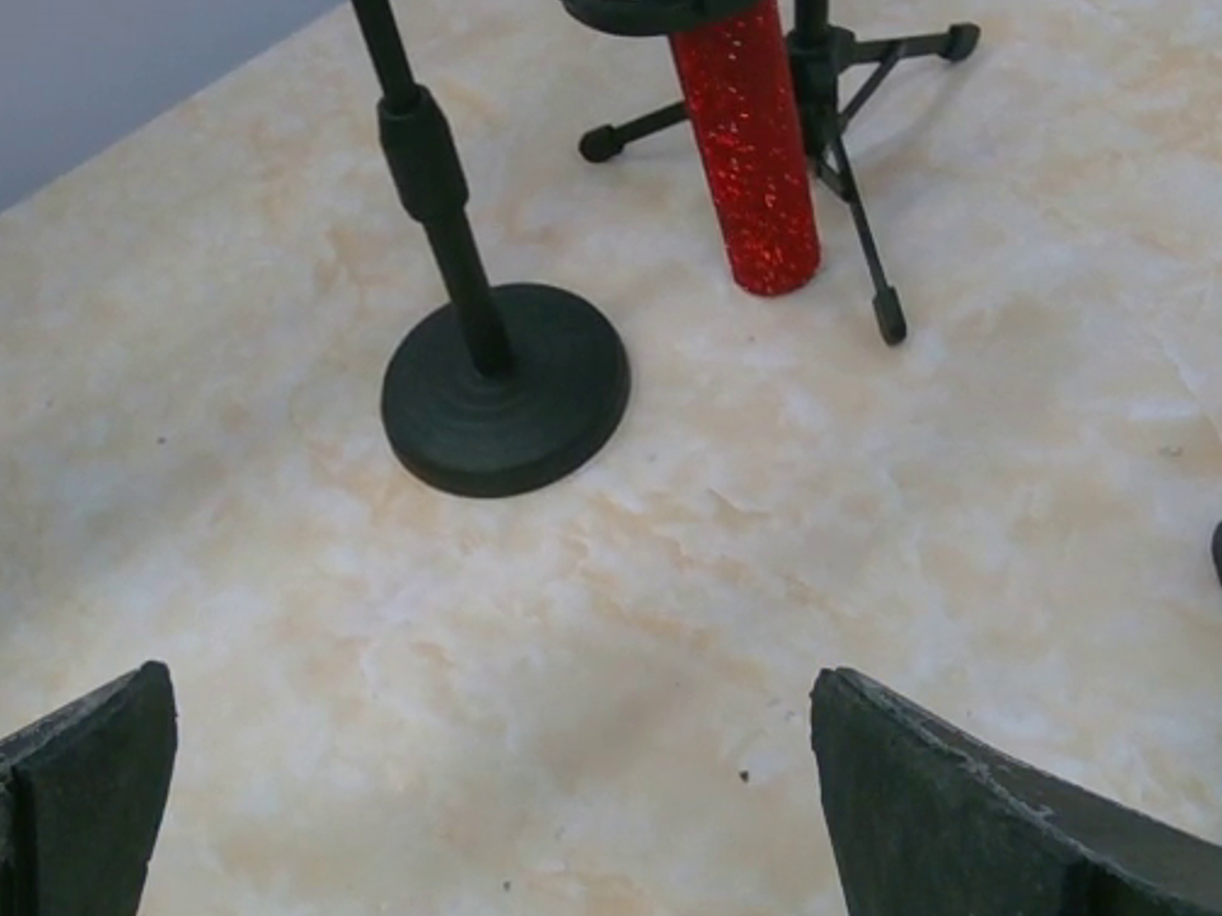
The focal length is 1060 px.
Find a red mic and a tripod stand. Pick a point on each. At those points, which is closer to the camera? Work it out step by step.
Red mic: at (730, 61), depth ≈ 36.3 cm
Tripod stand: at (824, 49), depth ≈ 43.2 cm
Depths: 36.3 < 43.2
Closer to the camera: red mic
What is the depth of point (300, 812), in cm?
38.5
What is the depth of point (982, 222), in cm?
45.7
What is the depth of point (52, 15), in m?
0.627
